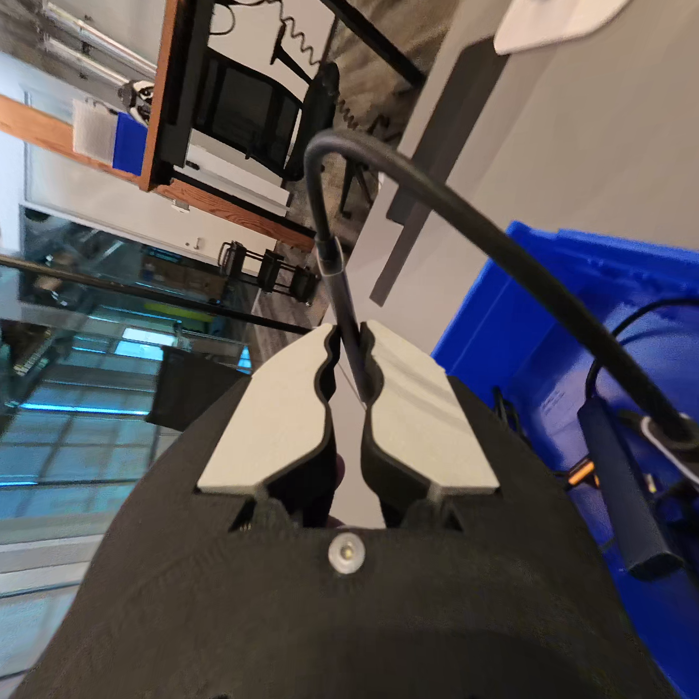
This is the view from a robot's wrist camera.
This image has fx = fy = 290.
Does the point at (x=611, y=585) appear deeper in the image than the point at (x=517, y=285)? Nope
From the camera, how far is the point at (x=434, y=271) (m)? 0.40 m
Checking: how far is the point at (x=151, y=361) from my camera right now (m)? 4.81 m
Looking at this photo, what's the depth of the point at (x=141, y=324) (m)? 4.28 m
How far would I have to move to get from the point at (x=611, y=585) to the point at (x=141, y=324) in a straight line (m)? 5.25 m
